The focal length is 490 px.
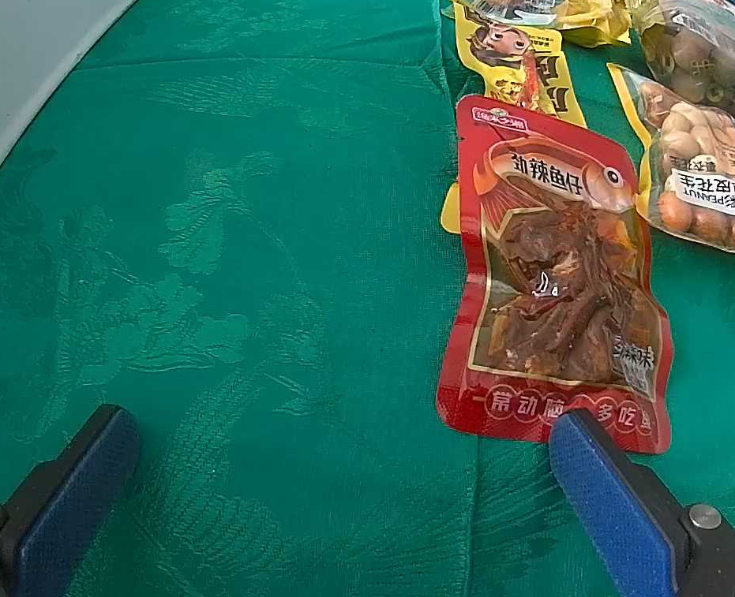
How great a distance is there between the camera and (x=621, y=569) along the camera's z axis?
7.1cm

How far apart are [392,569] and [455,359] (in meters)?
0.052

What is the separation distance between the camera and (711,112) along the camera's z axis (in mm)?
184

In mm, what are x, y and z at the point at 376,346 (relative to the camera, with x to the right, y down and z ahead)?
(3, 13, 130)

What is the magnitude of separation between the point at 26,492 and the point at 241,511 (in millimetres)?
50

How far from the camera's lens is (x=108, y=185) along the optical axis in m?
0.154

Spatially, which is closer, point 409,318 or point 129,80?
point 409,318

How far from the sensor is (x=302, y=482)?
10.8cm

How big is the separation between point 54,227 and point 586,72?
26.9cm

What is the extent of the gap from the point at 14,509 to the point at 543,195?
0.511ft

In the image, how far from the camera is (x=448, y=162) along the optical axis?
0.174m

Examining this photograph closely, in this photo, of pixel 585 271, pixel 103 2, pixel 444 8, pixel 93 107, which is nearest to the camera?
pixel 585 271

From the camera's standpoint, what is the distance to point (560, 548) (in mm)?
102

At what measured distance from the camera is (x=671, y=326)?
141mm

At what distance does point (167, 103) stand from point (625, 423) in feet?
0.673

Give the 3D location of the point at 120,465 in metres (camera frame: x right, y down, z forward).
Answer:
(-0.056, 0.039, 0.096)

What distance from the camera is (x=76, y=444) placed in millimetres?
86

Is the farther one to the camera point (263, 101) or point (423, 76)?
point (423, 76)

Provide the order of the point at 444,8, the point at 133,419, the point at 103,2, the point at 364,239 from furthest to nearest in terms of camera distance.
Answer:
1. the point at 444,8
2. the point at 103,2
3. the point at 364,239
4. the point at 133,419

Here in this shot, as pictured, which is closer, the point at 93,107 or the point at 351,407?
the point at 351,407

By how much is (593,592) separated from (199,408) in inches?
4.35

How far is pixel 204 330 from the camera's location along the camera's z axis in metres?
0.128

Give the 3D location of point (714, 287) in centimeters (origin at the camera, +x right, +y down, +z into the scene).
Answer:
(13.3, -0.2, 15.2)
